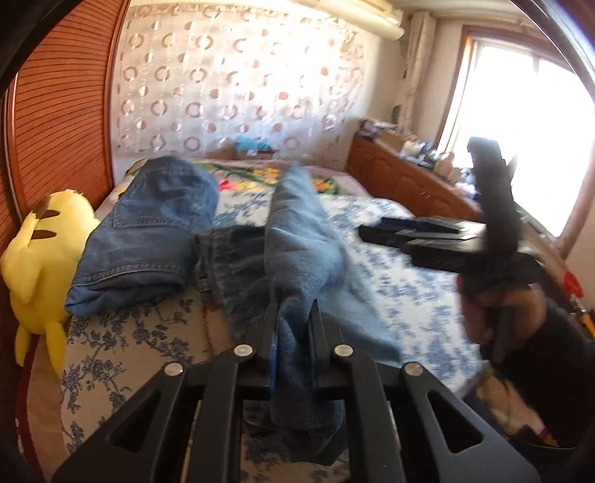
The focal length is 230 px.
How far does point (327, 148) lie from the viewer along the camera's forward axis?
2156mm

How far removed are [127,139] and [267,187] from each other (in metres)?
1.54

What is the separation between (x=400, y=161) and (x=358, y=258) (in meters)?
1.64

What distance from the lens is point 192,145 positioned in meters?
1.75

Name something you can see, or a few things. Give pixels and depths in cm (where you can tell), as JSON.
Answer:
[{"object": "cabinet", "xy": [409, 182], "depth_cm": 157.8}, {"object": "plush", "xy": [41, 242]}]

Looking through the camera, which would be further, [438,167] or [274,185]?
[438,167]

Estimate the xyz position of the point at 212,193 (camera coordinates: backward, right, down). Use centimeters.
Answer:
(-33.7, -13.1, -8.6)

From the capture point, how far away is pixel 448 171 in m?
1.45

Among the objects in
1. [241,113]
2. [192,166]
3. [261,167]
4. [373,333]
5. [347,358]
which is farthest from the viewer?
[241,113]

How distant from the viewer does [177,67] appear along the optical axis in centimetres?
125.2

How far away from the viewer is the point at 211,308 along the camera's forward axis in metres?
0.22

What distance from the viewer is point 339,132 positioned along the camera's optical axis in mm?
2076

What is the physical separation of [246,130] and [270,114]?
0.859 feet

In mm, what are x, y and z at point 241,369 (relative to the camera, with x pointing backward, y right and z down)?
(-67, -18, 41)

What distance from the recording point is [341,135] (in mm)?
2107

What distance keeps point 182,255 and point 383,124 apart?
226.4cm

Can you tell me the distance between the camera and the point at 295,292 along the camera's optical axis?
0.11 m

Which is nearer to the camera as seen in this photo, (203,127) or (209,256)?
(209,256)
